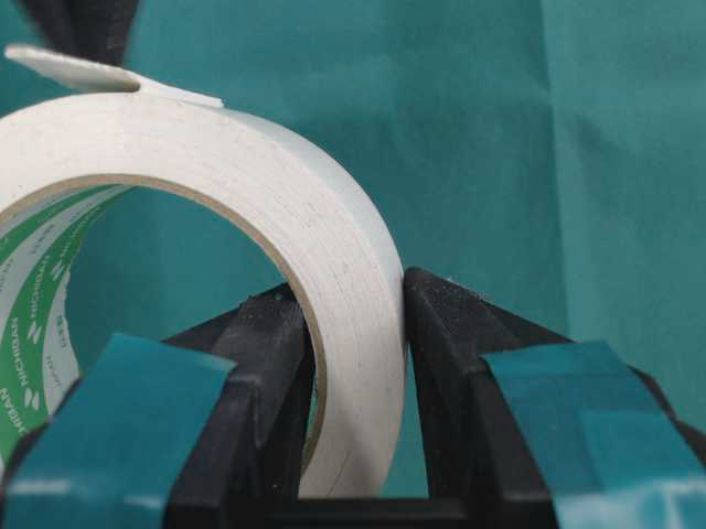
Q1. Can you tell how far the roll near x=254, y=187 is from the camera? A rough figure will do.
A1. around 12 cm

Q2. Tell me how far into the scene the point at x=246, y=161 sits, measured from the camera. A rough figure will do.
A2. around 12 cm

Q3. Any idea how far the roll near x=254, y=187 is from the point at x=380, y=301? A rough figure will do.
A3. around 3 cm

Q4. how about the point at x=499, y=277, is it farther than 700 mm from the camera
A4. nope

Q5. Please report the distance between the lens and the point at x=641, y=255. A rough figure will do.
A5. around 28 cm

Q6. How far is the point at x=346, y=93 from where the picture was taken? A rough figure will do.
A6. around 29 cm

